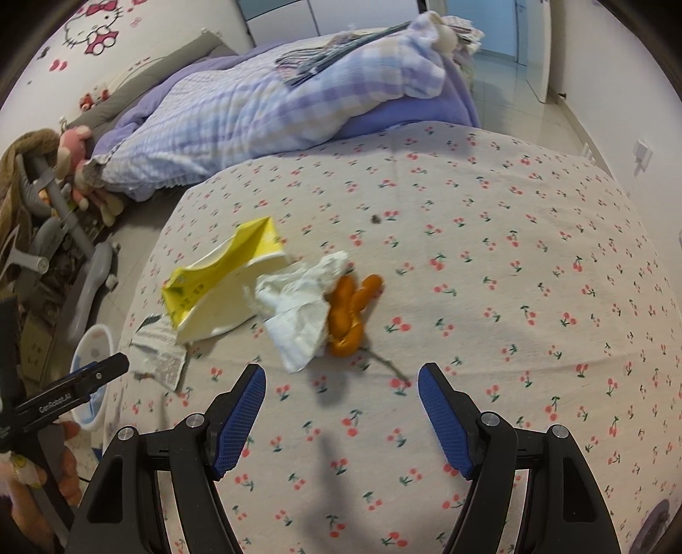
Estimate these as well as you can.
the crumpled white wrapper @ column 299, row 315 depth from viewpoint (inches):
5.9
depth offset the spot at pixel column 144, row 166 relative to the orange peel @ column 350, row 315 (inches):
16.7
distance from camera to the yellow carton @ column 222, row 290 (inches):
8.2
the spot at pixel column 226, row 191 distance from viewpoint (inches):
13.2
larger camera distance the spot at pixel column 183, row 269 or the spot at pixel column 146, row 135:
spot at pixel column 146, row 135
